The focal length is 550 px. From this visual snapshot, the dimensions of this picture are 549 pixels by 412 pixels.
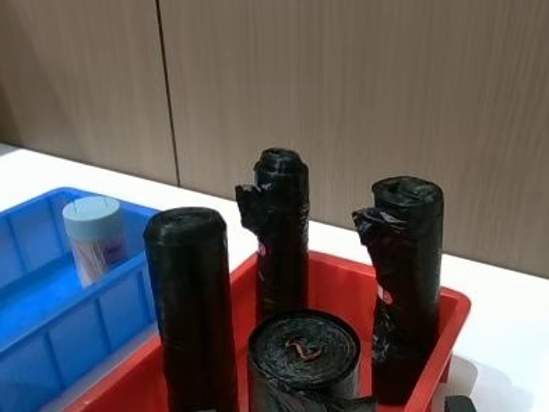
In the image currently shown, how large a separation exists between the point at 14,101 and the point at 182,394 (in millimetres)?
671

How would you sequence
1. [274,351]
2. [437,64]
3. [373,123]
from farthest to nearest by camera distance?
[373,123]
[437,64]
[274,351]

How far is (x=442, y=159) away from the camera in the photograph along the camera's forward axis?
21.90 inches

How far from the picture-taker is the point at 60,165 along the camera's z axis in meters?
0.83

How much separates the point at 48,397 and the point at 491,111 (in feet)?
1.47

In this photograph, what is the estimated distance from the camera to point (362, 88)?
57.2 centimetres

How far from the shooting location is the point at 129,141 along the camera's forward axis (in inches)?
30.53

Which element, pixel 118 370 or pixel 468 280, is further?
pixel 468 280

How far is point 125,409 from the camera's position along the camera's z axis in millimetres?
333

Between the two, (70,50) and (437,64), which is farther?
(70,50)

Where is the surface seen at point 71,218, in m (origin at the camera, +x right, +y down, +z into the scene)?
(-0.174, 0.012, 0.489)

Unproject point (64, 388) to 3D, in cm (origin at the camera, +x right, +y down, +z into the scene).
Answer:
(-15.5, 13.6, 41.1)

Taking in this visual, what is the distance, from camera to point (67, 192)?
0.57m

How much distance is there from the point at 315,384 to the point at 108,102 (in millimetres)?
650

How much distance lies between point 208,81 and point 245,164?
105mm

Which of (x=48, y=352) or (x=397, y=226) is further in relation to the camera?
(x=48, y=352)

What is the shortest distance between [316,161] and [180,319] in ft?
1.17

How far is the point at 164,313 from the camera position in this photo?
0.32 meters

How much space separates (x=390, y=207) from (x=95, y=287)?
0.23 meters

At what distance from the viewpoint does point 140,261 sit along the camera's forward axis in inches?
17.66

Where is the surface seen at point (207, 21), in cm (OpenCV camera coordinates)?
(-7.3, -20.5, 63.7)

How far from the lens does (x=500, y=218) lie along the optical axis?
548 millimetres

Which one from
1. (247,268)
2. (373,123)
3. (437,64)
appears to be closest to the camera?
(247,268)
